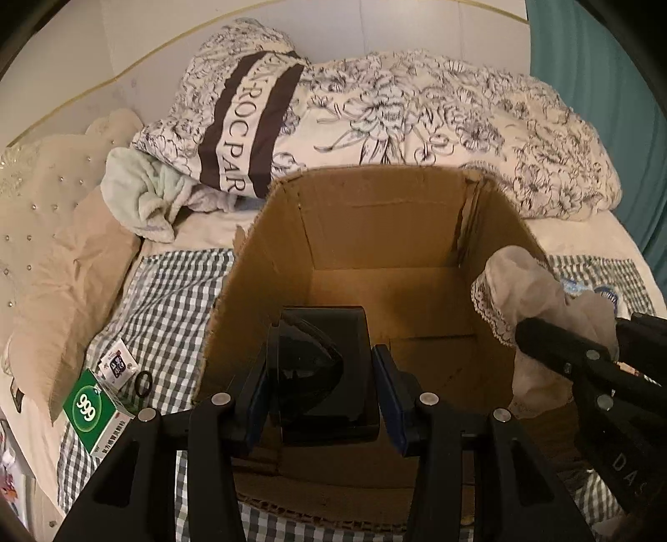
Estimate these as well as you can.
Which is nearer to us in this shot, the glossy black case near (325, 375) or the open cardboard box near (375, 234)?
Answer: Going with the glossy black case.
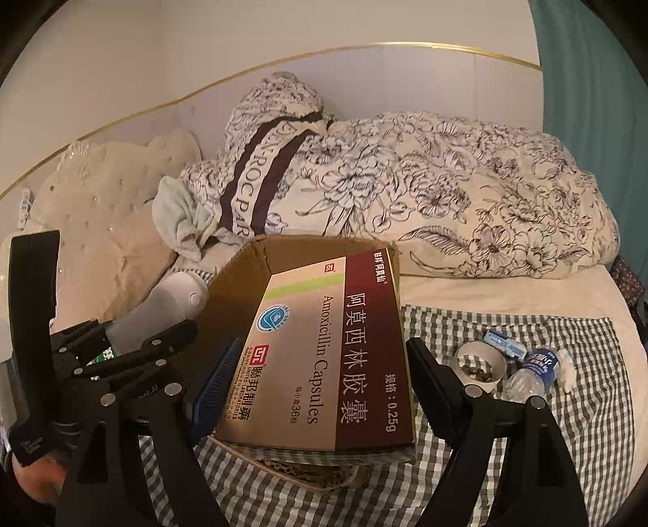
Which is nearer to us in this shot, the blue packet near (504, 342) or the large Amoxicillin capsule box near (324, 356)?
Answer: Going with the large Amoxicillin capsule box.
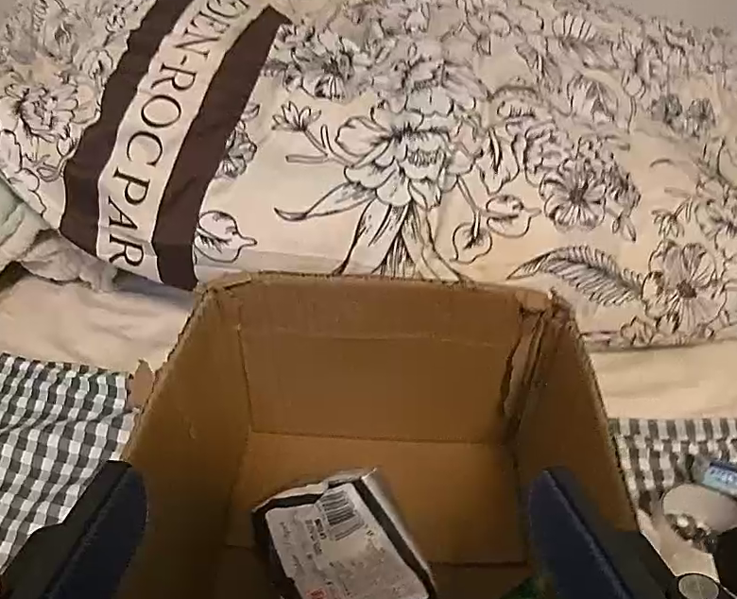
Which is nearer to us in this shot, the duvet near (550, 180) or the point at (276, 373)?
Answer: Going with the point at (276, 373).
